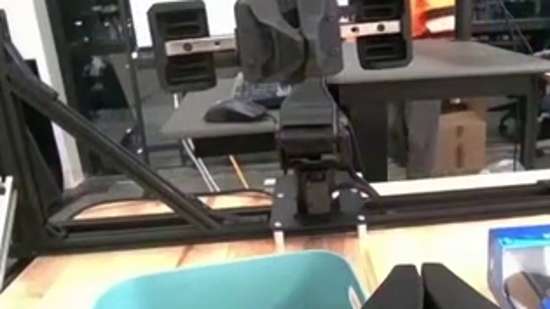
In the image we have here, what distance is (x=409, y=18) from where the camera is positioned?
17.41 inches

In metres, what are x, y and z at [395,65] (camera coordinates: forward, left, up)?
(0.442, -0.096, 0.071)

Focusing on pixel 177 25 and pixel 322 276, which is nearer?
pixel 177 25

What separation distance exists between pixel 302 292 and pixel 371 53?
0.719ft

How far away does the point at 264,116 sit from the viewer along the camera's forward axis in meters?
1.072

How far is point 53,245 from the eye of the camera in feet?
2.448

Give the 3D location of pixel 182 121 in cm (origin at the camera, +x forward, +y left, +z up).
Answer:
(111.9, 17.0, 6.2)

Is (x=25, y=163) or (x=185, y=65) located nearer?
(x=185, y=65)

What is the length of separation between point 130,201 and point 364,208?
1.166 feet

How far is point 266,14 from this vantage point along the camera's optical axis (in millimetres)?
404

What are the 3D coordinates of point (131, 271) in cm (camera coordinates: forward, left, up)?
(67.6, 16.1, -13.6)

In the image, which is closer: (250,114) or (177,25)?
(177,25)

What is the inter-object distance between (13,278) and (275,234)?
0.986 ft

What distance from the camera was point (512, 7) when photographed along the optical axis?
11.150 feet

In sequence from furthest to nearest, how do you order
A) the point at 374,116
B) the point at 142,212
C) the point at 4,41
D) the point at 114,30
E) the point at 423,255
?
the point at 114,30 > the point at 374,116 > the point at 142,212 > the point at 4,41 > the point at 423,255

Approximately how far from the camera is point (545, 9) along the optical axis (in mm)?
3382

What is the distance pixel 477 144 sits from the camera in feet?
10.474

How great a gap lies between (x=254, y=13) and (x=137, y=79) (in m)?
3.352

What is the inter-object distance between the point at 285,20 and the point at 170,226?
428mm

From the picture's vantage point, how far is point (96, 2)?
3694mm

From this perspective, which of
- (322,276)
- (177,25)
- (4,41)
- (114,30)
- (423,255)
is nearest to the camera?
(177,25)

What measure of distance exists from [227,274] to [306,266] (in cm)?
6.9

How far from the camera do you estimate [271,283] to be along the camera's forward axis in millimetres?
502
